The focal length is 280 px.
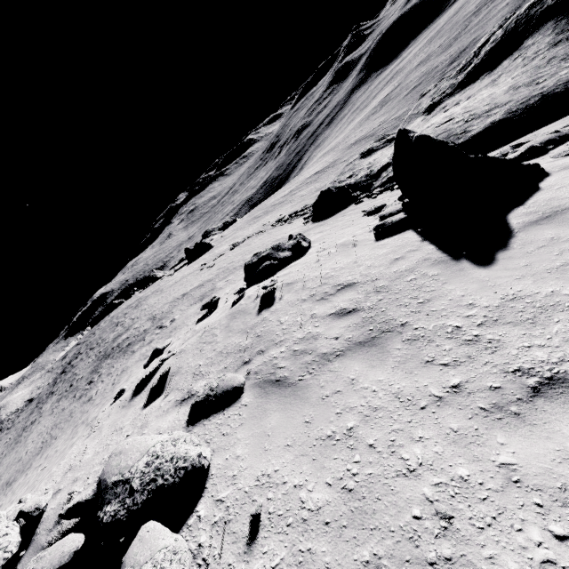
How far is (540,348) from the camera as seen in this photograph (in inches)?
132

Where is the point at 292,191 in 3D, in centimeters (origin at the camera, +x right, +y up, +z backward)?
(139, 1710, -5238)

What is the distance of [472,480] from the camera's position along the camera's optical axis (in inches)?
101

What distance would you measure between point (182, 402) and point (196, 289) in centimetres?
1809

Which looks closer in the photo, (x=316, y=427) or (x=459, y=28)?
(x=316, y=427)

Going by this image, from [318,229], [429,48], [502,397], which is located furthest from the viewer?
[429,48]

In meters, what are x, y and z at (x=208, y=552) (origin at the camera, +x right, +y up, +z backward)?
(-0.83, -2.92, -3.10)

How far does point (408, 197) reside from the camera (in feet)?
33.1

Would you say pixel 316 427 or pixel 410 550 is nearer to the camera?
pixel 410 550

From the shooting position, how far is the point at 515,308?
4.01 metres

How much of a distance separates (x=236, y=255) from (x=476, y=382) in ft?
83.1

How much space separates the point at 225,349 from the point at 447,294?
16.8ft

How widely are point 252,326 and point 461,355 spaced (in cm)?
480

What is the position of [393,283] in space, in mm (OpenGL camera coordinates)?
(2270, 28, -5930)

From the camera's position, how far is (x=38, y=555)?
3.72 meters

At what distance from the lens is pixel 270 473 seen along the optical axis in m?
3.54

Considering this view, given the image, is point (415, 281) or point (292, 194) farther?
point (292, 194)

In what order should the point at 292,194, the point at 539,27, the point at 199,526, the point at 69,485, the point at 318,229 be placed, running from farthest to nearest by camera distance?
the point at 292,194 → the point at 539,27 → the point at 318,229 → the point at 69,485 → the point at 199,526

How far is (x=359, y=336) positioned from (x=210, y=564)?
139 inches

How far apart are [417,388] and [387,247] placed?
15.8 feet

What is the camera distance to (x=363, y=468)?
10.1 ft

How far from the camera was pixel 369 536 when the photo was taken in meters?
2.56

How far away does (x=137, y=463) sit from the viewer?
421 cm
